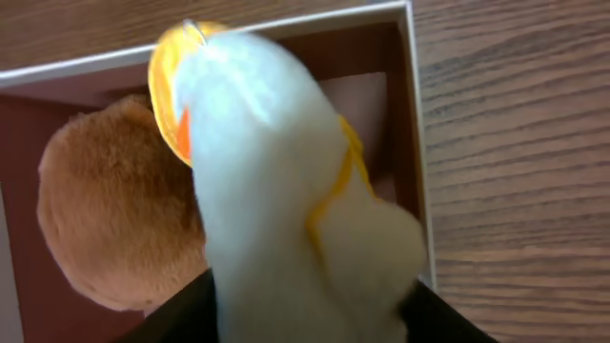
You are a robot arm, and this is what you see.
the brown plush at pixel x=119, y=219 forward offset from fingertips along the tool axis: 39 millimeters
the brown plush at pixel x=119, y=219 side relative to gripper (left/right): left
